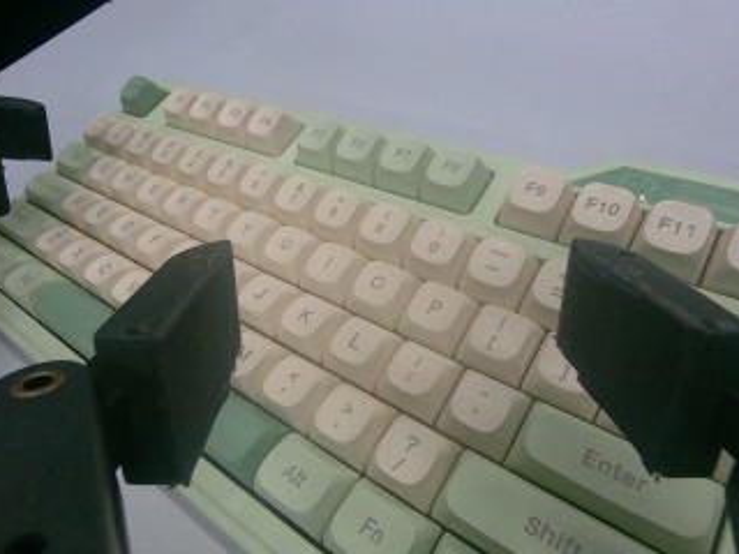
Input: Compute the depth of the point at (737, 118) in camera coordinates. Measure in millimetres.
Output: 200mm
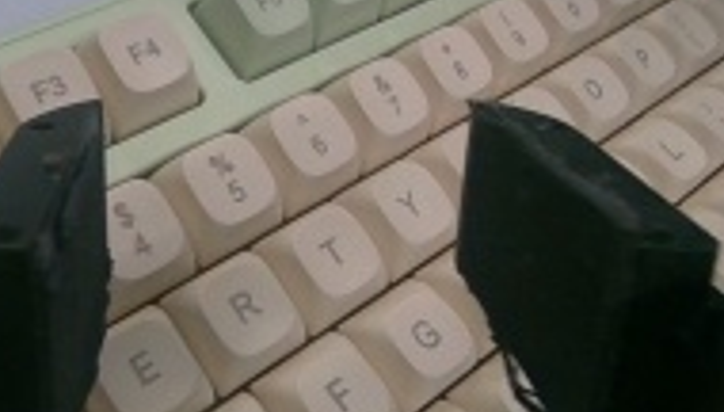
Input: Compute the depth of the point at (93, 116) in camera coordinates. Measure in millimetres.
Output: 92mm
